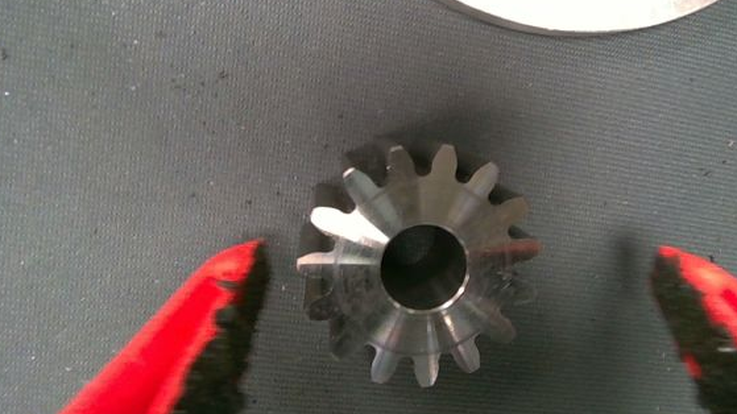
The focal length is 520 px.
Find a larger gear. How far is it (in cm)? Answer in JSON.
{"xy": [442, 288], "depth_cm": 9.4}
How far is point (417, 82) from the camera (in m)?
0.112
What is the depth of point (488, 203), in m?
0.090
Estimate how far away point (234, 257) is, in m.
0.093
